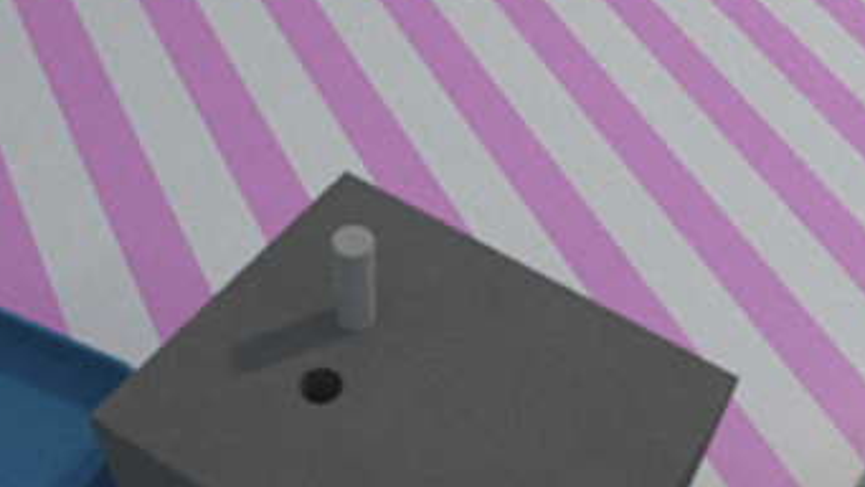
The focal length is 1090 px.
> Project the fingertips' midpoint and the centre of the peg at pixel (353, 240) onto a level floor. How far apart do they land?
4 inches.
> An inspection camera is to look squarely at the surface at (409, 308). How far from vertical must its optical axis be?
0 degrees.
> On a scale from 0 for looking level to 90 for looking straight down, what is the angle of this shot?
49 degrees.
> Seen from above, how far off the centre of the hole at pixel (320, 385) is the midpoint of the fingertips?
3 inches.
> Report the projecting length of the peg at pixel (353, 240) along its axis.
1 inch.
